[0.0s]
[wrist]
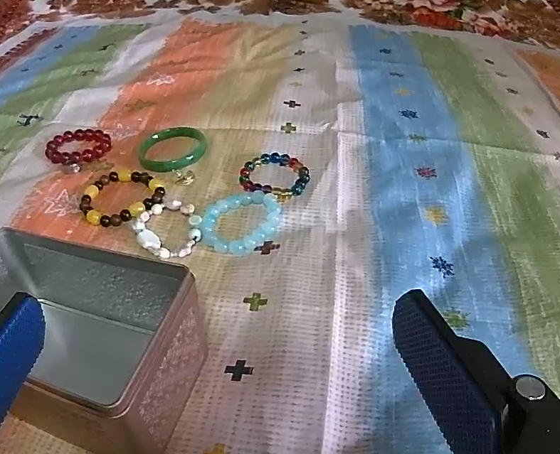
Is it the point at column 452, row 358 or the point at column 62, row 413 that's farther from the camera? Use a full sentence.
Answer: Between the point at column 452, row 358 and the point at column 62, row 413, the one lying at greater depth is the point at column 62, row 413.
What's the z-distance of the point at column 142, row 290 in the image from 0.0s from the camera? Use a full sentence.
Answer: The point at column 142, row 290 in the image from 0.0s sits 24.1 cm from the camera.
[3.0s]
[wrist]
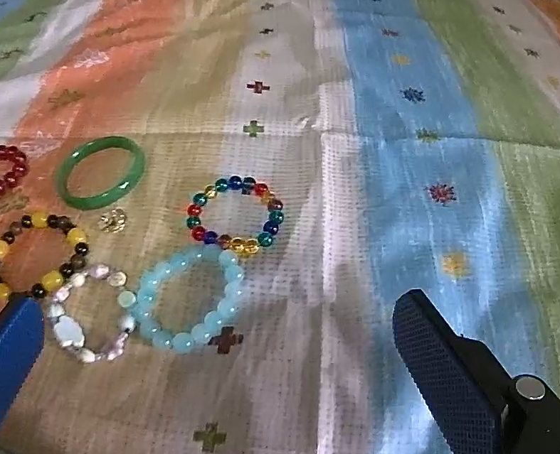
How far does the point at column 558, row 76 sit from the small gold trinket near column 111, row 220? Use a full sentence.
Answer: The distance separating the small gold trinket near column 111, row 220 and the point at column 558, row 76 is roughly 49.5 cm.
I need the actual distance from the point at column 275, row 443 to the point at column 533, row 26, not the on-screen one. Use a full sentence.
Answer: The distance from the point at column 275, row 443 to the point at column 533, row 26 is 59.6 cm.
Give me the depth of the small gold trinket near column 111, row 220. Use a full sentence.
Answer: From the lens, the small gold trinket near column 111, row 220 is about 29.1 cm away.
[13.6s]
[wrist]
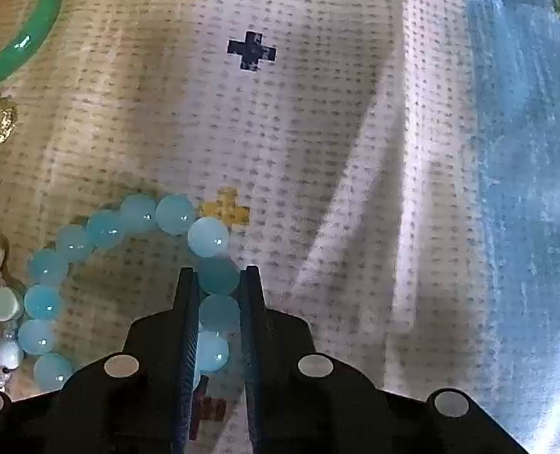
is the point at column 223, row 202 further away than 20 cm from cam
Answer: No
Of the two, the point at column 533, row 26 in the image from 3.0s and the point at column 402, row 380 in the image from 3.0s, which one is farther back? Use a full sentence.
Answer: Of the point at column 533, row 26 in the image from 3.0s and the point at column 402, row 380 in the image from 3.0s, the one farther from the camera is the point at column 533, row 26 in the image from 3.0s.
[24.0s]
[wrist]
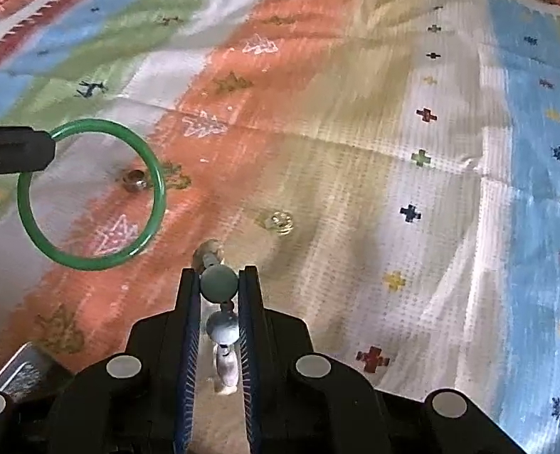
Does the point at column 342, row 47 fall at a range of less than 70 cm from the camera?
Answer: Yes
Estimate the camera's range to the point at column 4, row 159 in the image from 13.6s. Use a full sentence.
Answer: Seen from the camera, the point at column 4, row 159 in the image from 13.6s lies at a depth of 12.8 cm.
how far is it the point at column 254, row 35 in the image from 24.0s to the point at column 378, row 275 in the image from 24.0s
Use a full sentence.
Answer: The point at column 254, row 35 in the image from 24.0s and the point at column 378, row 275 in the image from 24.0s sit about 32.3 cm from each other.
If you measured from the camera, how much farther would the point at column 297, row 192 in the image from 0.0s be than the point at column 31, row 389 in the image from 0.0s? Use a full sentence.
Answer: The point at column 297, row 192 in the image from 0.0s is farther from the camera than the point at column 31, row 389 in the image from 0.0s by 22.1 cm.
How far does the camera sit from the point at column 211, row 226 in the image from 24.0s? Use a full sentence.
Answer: The camera is separated from the point at column 211, row 226 in the image from 24.0s by 31.6 cm.
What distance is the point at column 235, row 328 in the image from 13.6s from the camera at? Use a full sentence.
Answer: In camera coordinates, the point at column 235, row 328 in the image from 13.6s has a depth of 12.1 cm.
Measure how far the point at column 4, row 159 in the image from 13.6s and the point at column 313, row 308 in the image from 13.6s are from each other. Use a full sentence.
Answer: The real-world distance between the point at column 4, row 159 in the image from 13.6s and the point at column 313, row 308 in the image from 13.6s is approximately 11.4 cm.
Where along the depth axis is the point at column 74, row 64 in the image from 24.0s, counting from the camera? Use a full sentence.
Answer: The camera's distance to the point at column 74, row 64 in the image from 24.0s comes out to 45.0 cm.
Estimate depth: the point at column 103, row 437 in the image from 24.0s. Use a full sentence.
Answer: From the lens, the point at column 103, row 437 in the image from 24.0s is about 6.1 cm away.
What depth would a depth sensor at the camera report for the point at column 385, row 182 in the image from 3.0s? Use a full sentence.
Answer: Along the camera's viewing axis, the point at column 385, row 182 in the image from 3.0s is 31.2 cm out.
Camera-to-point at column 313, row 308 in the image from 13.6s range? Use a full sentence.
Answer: The point at column 313, row 308 in the image from 13.6s has a depth from the camera of 12.4 cm.
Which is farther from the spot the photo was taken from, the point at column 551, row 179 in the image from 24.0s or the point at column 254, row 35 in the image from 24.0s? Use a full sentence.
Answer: Comparing how far the point at column 551, row 179 in the image from 24.0s and the point at column 254, row 35 in the image from 24.0s are from the camera, the farther is the point at column 254, row 35 in the image from 24.0s.
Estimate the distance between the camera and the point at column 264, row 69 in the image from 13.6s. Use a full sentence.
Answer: The estimated depth of the point at column 264, row 69 in the image from 13.6s from the camera is 14.0 cm.
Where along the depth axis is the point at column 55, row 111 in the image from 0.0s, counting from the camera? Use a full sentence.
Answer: The photo places the point at column 55, row 111 in the image from 0.0s at a depth of 50.8 cm.
